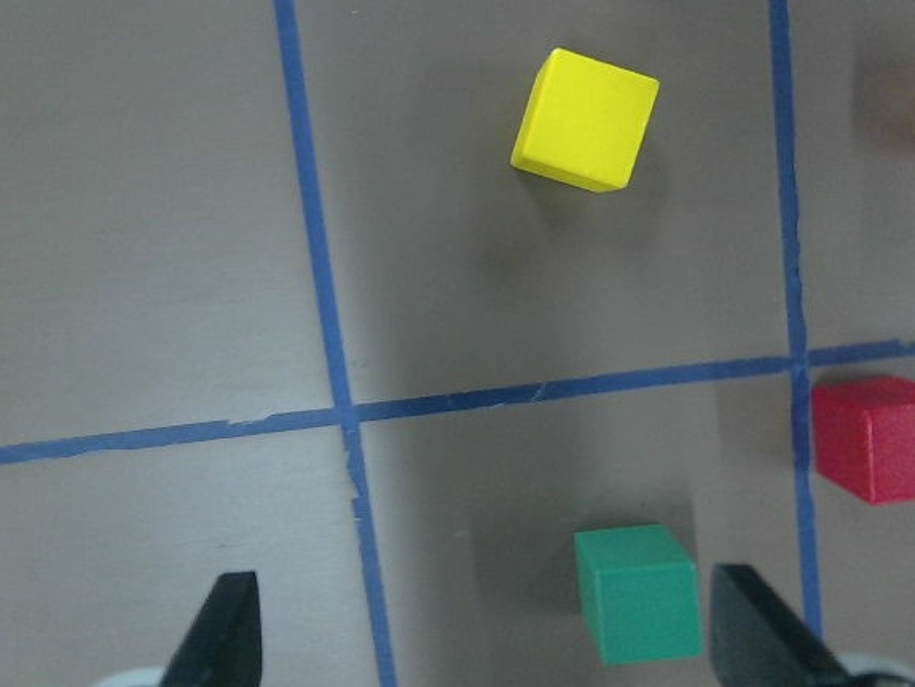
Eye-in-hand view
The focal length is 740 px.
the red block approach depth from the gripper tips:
0.193 m
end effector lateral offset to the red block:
Right: 0.203 m
